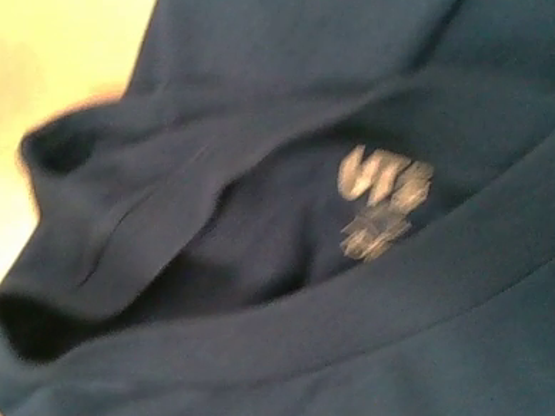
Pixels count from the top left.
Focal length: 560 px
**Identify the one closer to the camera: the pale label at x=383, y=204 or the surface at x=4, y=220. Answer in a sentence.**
Comparing the pale label at x=383, y=204 with the surface at x=4, y=220, the nearer to the camera is the pale label at x=383, y=204.

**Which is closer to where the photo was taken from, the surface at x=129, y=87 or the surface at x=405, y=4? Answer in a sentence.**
The nearer to the camera, of the surface at x=129, y=87 and the surface at x=405, y=4, is the surface at x=405, y=4.

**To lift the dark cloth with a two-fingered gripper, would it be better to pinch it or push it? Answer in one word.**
Pinch

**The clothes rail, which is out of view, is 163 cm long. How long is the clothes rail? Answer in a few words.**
163 cm

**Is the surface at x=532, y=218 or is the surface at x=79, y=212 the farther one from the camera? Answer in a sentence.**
Seen from the camera, of the surface at x=532, y=218 and the surface at x=79, y=212 the further one is the surface at x=79, y=212.

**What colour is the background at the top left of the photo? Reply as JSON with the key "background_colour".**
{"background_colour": "pale yellow"}

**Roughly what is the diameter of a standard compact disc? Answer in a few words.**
About 12 cm

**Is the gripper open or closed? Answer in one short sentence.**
I can't tell, because no part of the gripper is visible in the photo.

